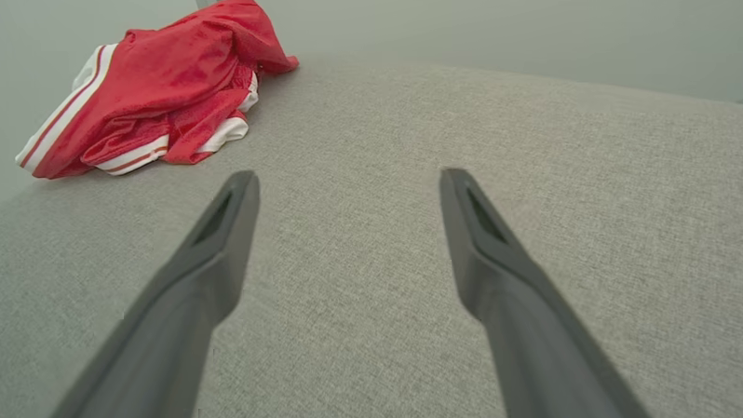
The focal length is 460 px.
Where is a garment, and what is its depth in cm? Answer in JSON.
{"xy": [160, 100], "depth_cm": 40.7}
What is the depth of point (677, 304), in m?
0.213
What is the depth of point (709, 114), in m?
0.348
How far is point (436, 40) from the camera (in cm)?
81.5
